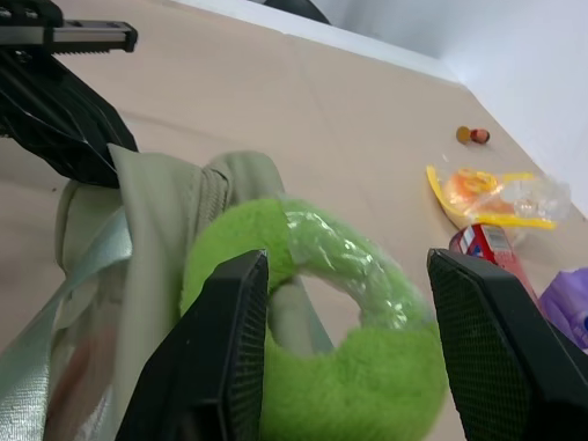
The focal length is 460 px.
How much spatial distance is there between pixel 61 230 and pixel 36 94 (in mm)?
53

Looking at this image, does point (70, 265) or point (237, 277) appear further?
point (70, 265)

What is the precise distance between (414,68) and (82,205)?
78.4 cm

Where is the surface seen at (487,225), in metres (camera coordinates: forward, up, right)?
(0.408, -0.004, 0.175)

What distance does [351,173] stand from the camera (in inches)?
18.93

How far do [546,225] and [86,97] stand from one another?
0.35 metres

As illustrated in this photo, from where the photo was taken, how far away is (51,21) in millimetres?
188

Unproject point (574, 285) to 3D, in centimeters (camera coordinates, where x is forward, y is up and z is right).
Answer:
(39.1, -5.7, 24.5)

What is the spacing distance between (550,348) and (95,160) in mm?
154

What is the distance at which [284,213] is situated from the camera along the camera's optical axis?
4.88 inches

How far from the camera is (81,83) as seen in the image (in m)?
0.19

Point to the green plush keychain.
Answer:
(333, 339)

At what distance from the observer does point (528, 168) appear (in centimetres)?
69.4

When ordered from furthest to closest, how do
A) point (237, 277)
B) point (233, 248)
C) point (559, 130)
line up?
point (559, 130) > point (233, 248) > point (237, 277)

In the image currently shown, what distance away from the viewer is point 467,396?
3.26 inches

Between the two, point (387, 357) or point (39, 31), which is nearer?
point (387, 357)

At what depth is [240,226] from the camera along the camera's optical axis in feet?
0.41

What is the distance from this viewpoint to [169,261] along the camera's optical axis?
0.429ft
